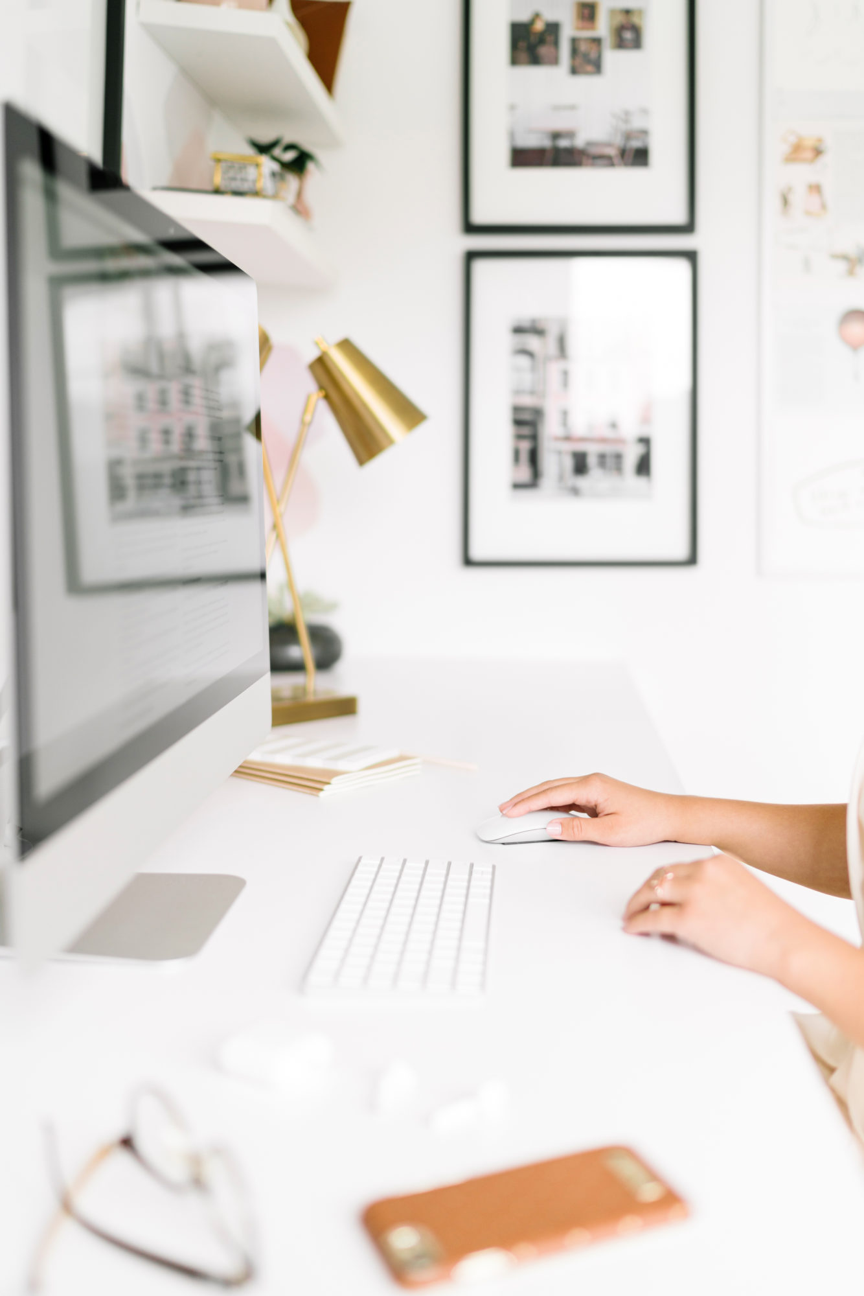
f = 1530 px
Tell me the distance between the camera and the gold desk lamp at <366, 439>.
approximately 175.0 centimetres
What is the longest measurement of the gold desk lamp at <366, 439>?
approximately 43.8 centimetres
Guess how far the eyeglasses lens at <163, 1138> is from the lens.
approximately 70.9 centimetres
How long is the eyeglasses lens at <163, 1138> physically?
approximately 4.9 centimetres
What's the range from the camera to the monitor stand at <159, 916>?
approximately 98.3 centimetres
